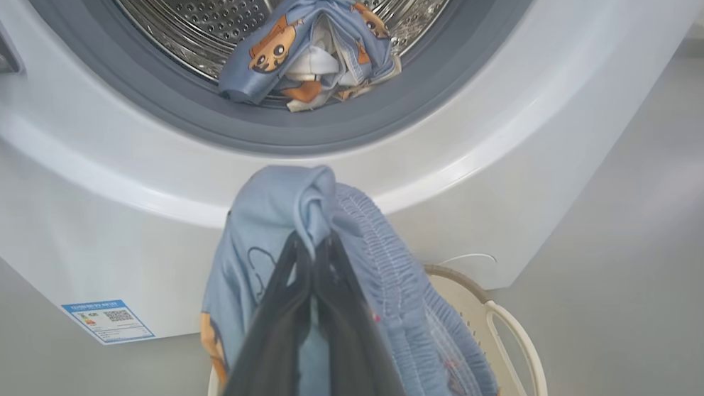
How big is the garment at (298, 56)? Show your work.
Actual size ≈ 14.7 cm
Endpoints: (225, 96), (376, 15)
Size in the image = √((376 - 225)² + (96 - 15)²) = 171 px
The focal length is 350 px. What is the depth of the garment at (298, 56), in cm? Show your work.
Depth = focal length × actual size / size in the image = 350 × 14.7 / 171 = 30.1 cm
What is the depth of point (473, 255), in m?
0.435
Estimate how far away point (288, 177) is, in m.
0.108
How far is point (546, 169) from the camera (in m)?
0.341
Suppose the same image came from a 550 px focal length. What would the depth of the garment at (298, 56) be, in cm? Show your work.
Depth = focal length × actual size / size in the image = 550 × 14.7 / 171 = 47.3 cm
